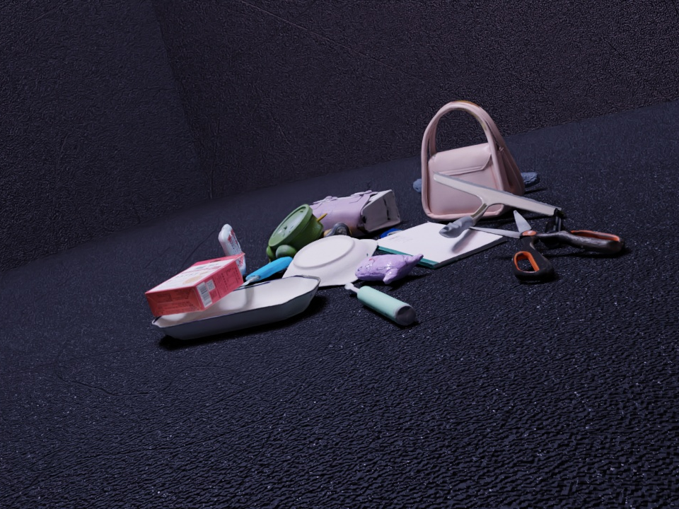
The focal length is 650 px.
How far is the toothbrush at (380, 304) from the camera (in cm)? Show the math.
Edges: (347, 283), (415, 321)
Real span across the view ≈ 10.4 cm
Apparent span = √((415 - 347)² + (321 - 283)²) = 78 px
Depth = focal length · real span / apparent span = 650 · 10.4 / 78 = 86.7 cm
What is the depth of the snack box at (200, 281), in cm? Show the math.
Edges: (152, 313), (244, 259)
Real span across the view ≈ 16.8 cm
Apparent span = √((244 - 152)² + (313 - 259)²) = 107 px
Depth = focal length · real span / apparent span = 650 · 16.8 / 107 = 102.1 cm
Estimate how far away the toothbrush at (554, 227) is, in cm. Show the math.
Edges: (557, 212), (548, 248)
Real span across the view ≈ 5.9 cm
Apparent span = √((557 - 548)² + (248 - 212)²) = 37 px
Depth = focal length · real span / apparent span = 650 · 5.9 / 37 = 103.6 cm
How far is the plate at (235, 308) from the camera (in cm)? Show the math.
Edges: (155, 326), (319, 285)
Real span across the view ≈ 25.9 cm
Apparent span = √((319 - 155)² + (326 - 285)²) = 169 px
Depth = focal length · real span / apparent span = 650 · 25.9 / 169 = 99.6 cm
